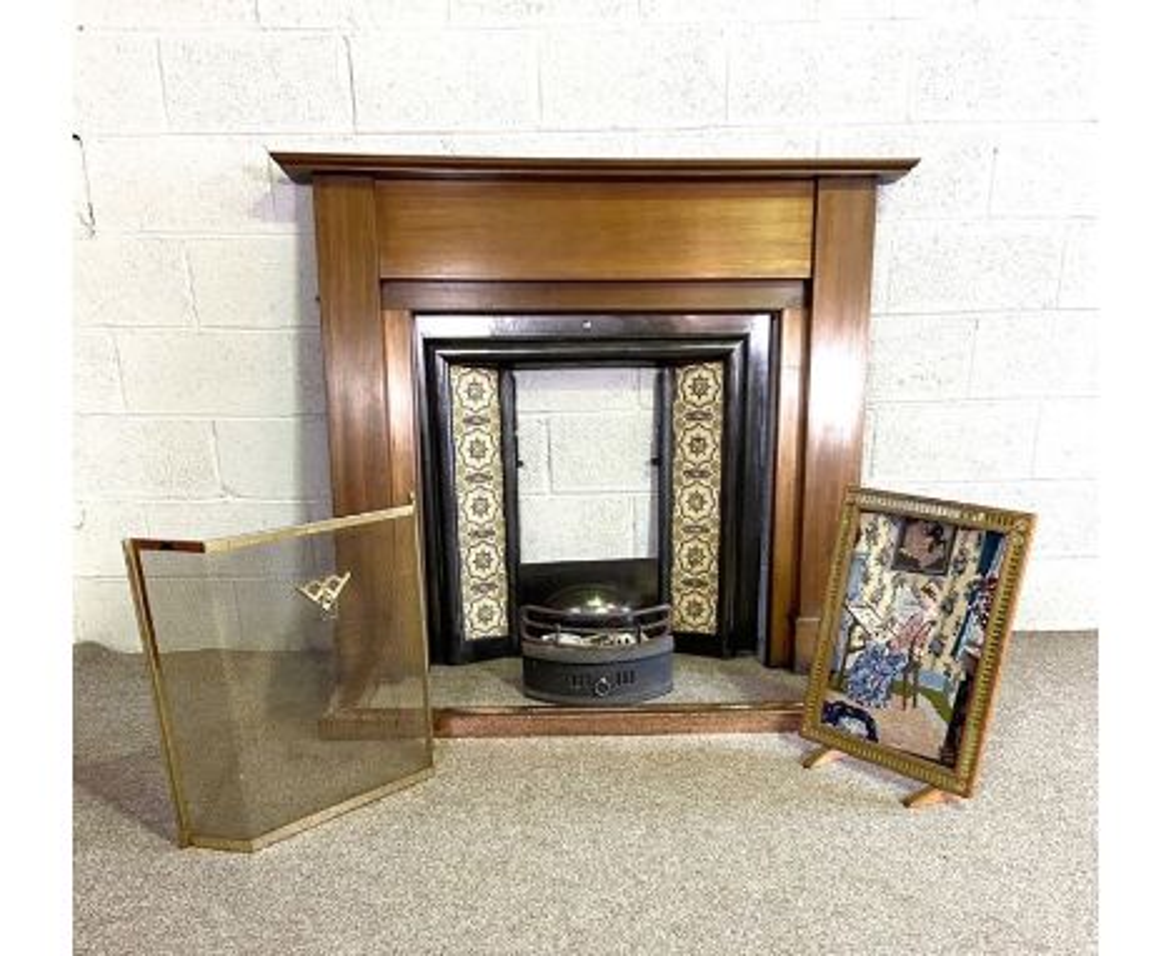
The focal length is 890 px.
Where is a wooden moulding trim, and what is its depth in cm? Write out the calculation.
Pixel: (576, 168)
Opposite edges: (276, 163), (912, 168)
Size in pixels = sqrt((912 - 276)^2 + (168 - 163)^2) = 636 px
Real size: about 157.0 cm
Depth = focal length * real size / size in pixels = 890 * 157.0 / 636 = 219.7 cm
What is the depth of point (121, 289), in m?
2.455
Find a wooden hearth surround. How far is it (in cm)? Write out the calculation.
Pixel: (604, 269)
Opposite edges: (319, 244), (859, 389)
Size in pixels = sqrt((859 - 319)^2 + (389 - 244)^2) = 559 px
Real size: about 144.6 cm
Depth = focal length * real size / size in pixels = 890 * 144.6 / 559 = 230.2 cm
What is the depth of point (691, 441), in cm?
247.5
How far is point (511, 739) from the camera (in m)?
2.208
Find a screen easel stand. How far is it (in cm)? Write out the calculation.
Pixel: (907, 799)
Opposite edges: (809, 754), (959, 799)
Size in pixels = sqrt((959 - 809)^2 + (799 - 754)^2) = 157 px
Real size: about 34.4 cm
Depth = focal length * real size / size in pixels = 890 * 34.4 / 157 = 195.0 cm
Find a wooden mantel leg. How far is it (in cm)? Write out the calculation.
Pixel: (834, 384)
Opposite edges: (804, 669), (849, 178)
Size in pixels = sqrt((849 - 804)^2 + (669 - 178)^2) = 493 px
Real size: about 130.2 cm
Depth = focal length * real size / size in pixels = 890 * 130.2 / 493 = 235.0 cm
